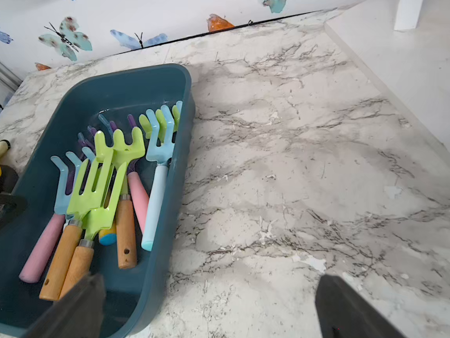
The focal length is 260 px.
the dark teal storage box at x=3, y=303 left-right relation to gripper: Left.
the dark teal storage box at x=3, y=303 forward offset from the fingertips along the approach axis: 14.0 cm.
